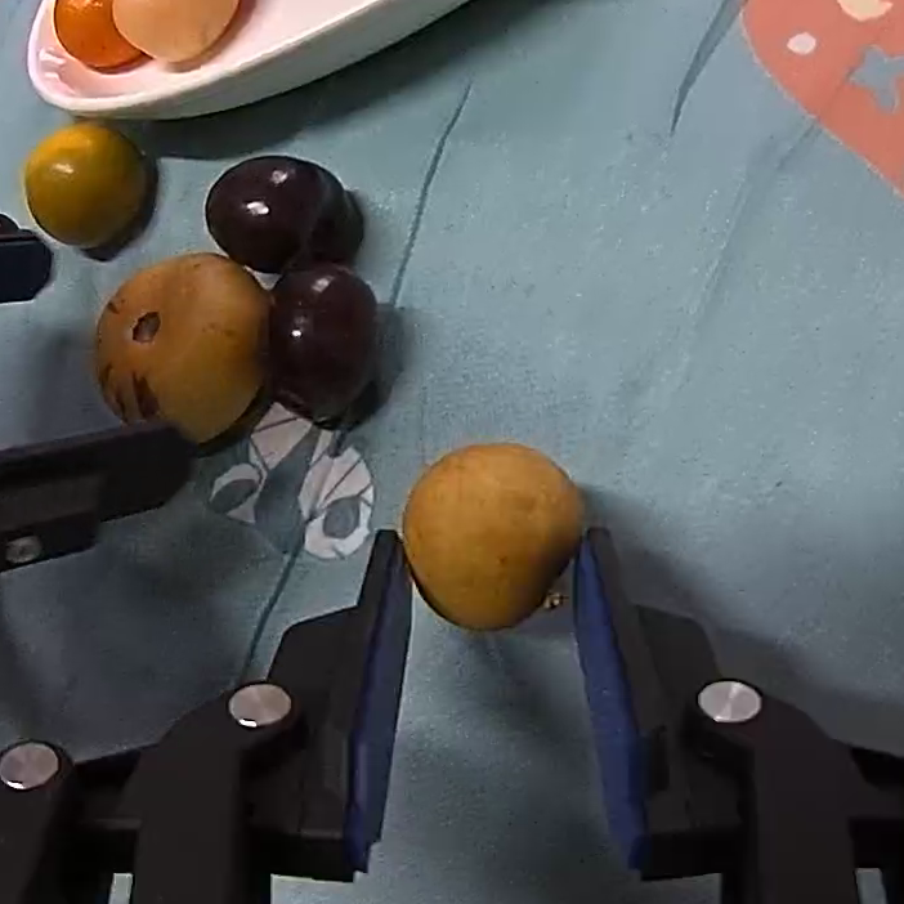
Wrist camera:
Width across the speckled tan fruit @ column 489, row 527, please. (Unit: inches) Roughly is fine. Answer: 1 inch
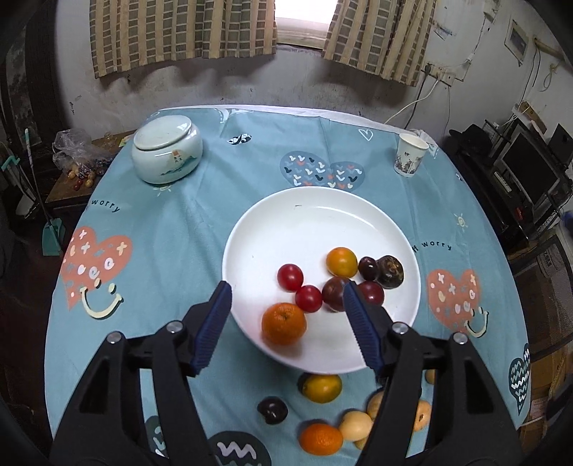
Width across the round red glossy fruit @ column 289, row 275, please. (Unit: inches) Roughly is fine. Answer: 1 inch
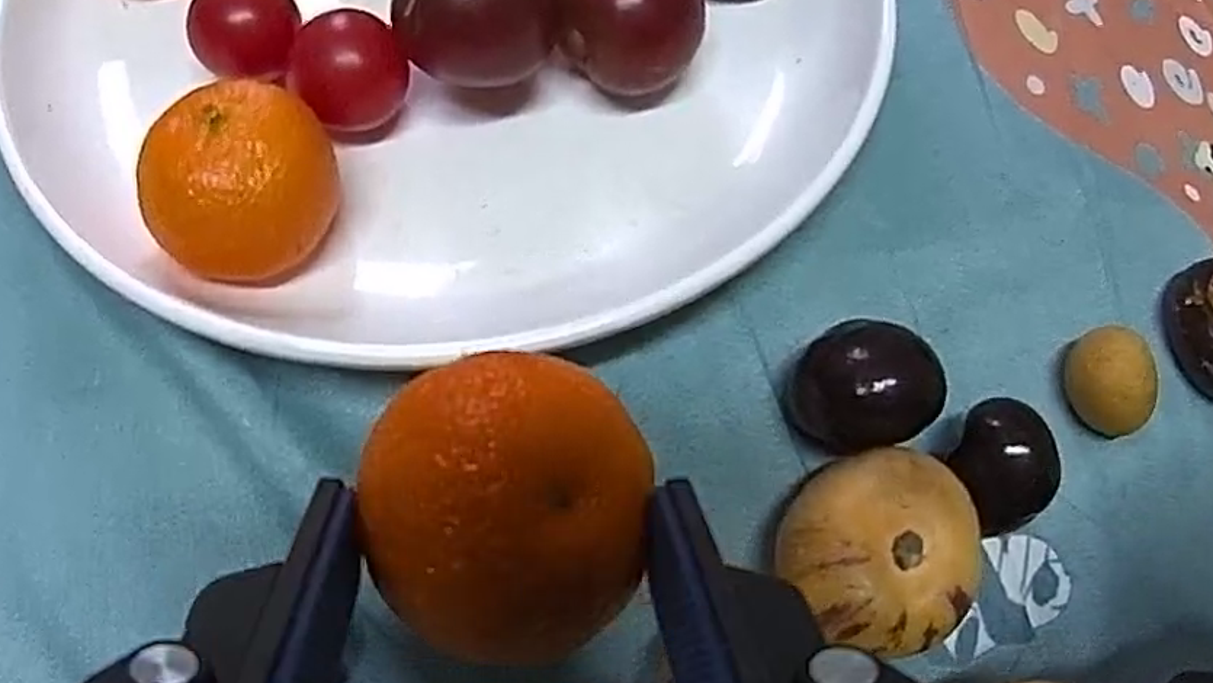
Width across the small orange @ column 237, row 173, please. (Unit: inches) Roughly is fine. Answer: 2 inches
